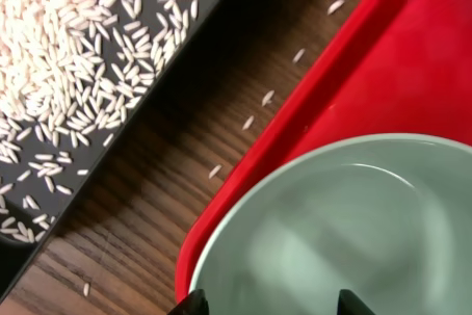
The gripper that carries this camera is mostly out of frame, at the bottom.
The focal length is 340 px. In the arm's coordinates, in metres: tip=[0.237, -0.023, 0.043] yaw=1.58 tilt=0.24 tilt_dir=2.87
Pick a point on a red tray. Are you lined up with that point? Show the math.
Red tray: pixel (416, 78)
Where the gripper would land: (265, 246)
Offset right in the image ~ 0.060 m
Offset up in the image ~ 0.068 m
Image right, in the arm's axes = (cos(yaw), sin(yaw)) = (cos(1.58), sin(1.58)) = (-0.009, 1.000)
Image up, in the arm's axes = (-sin(yaw), cos(yaw)) = (-1.000, -0.009)
Move = offset right * image right + offset up * image up = 0.060 * (-0.009, 1.000) + 0.068 * (-1.000, -0.009) = (-0.069, 0.059) m
Goal = tip + move = (0.237, -0.023) + (-0.069, 0.059) = (0.168, 0.036) m
Length of the move = sqrt((-0.069)**2 + 0.059**2) = 0.091 m
Lined up (within 0.02 m)? 0.091 >= 0.02, so no
